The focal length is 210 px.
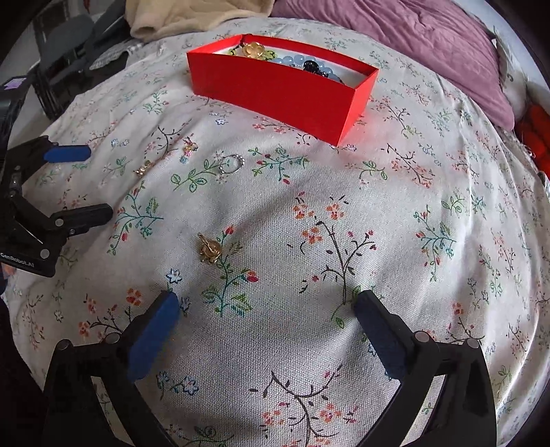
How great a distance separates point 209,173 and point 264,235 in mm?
64

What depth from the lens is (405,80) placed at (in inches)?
8.74

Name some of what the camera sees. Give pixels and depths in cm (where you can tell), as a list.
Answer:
- purple pillow (413, 38)
- silver ring (231, 164)
- gold ring (209, 249)
- red box (275, 91): 14.8 cm

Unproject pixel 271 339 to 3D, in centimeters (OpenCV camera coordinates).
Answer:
(0.1, 5.1, 9.1)

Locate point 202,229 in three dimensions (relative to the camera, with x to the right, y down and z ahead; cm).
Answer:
(-4.1, -0.1, 12.4)

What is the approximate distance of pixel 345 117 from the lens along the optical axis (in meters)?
0.13

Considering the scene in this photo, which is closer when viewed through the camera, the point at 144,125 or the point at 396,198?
the point at 396,198

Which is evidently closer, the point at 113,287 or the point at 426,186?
the point at 113,287

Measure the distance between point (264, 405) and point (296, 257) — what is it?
0.259ft

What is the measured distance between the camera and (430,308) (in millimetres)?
98

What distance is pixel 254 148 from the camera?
0.497ft

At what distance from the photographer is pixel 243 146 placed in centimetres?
15.2

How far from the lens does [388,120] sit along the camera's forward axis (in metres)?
0.18

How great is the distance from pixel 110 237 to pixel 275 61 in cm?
21.5

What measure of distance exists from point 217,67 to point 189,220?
154mm

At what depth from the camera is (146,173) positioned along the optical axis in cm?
14.2

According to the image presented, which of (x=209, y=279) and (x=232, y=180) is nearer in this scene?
(x=209, y=279)

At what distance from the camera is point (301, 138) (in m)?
0.16
